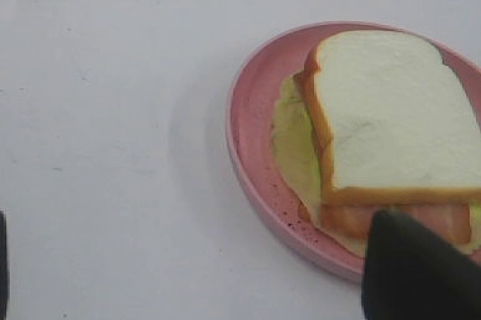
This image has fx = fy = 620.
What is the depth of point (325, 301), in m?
0.372
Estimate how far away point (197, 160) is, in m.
0.430
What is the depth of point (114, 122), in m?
0.445
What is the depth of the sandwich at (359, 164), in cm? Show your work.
Physical span ≈ 12.7 cm
Edge pixels: (296, 195), (472, 109)
Span in pixels = √((472 − 296)² + (195 − 109)²) = 196 px
Distance = focal length × physical span ÷ span in pixels = 620 × 12.7 ÷ 196 = 40.2 cm
